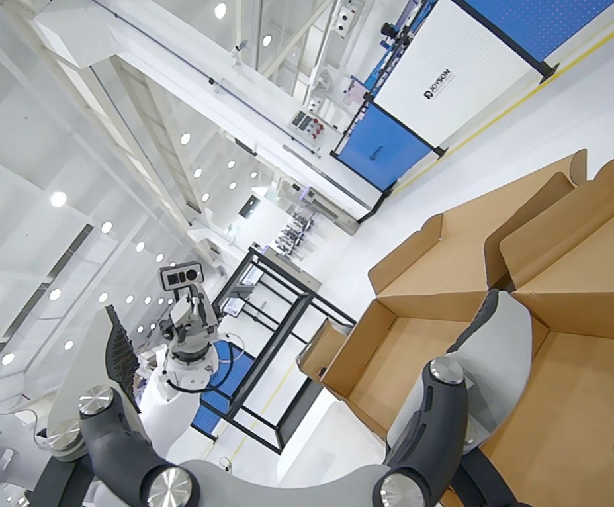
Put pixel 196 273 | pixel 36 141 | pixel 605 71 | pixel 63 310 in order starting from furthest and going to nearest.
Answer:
1. pixel 63 310
2. pixel 36 141
3. pixel 605 71
4. pixel 196 273

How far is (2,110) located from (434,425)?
3.686 meters

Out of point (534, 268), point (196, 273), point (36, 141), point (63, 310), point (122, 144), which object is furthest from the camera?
point (63, 310)

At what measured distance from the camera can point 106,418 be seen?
6.9 cm

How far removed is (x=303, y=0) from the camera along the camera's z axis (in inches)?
178.42

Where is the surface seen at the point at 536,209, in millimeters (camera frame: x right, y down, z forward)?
(286, -55, 399)

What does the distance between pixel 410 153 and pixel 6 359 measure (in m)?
5.828

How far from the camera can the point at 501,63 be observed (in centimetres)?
288.1

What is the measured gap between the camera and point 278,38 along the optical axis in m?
4.858

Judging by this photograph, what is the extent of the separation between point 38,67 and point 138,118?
1.279 meters

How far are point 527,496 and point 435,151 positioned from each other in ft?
14.269

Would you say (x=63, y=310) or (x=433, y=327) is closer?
(x=433, y=327)

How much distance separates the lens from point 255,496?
0.190 feet

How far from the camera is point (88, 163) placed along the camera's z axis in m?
3.561

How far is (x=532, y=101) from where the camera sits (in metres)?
2.538

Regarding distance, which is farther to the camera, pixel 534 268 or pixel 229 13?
pixel 229 13

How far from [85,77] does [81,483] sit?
3.590 metres

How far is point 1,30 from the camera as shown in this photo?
7.178 ft

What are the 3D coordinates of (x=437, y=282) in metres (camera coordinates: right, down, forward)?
(0.207, 0.049, 0.517)

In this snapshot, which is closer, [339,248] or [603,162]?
[603,162]

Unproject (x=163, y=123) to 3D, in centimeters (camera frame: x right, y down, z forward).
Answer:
(-175.9, -155.0, 384.7)

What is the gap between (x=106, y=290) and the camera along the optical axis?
4.856 meters

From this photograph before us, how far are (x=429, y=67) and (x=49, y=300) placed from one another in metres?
5.291
